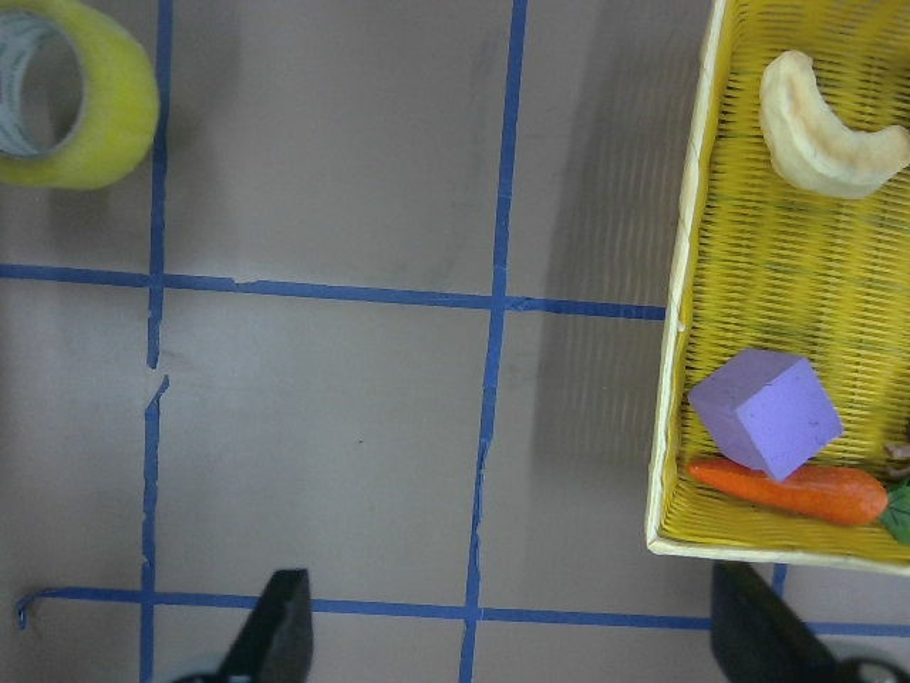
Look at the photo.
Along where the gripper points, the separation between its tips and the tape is 23.8 cm.
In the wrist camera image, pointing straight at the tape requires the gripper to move up.
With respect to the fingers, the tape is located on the left.
